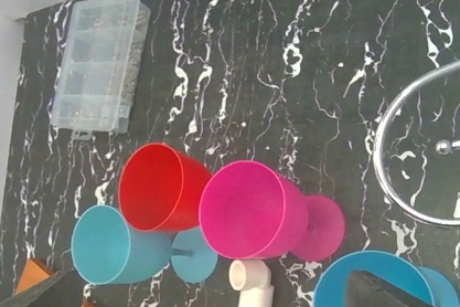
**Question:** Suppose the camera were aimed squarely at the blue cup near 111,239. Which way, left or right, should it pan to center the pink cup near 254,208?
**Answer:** Right

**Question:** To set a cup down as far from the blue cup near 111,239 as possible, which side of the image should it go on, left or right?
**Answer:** Right

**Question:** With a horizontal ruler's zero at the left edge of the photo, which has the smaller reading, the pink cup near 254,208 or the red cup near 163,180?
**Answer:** The red cup

